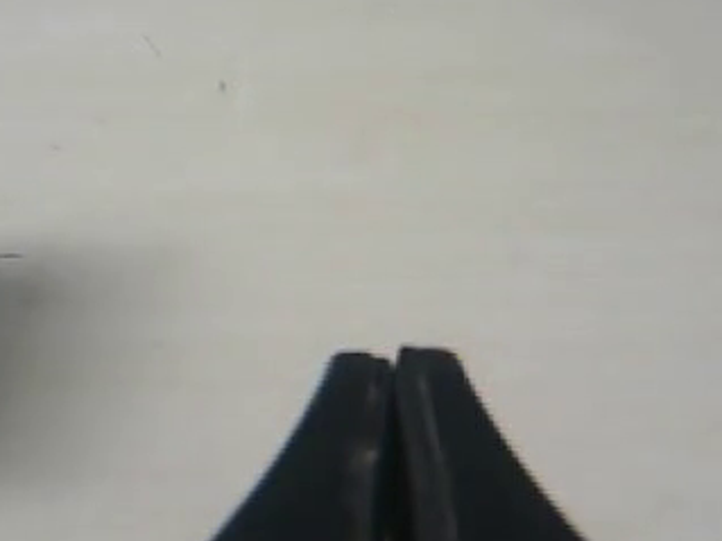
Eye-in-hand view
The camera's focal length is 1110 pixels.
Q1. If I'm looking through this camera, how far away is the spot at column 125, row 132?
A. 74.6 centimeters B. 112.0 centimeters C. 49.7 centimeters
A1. C

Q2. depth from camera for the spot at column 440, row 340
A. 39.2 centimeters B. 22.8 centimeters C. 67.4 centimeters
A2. A

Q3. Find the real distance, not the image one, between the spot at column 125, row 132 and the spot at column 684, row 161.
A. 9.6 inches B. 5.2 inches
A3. A

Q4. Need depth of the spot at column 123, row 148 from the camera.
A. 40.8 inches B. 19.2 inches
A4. B

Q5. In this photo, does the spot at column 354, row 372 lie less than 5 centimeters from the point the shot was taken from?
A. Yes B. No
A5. B

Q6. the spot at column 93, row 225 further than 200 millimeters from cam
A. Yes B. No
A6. A

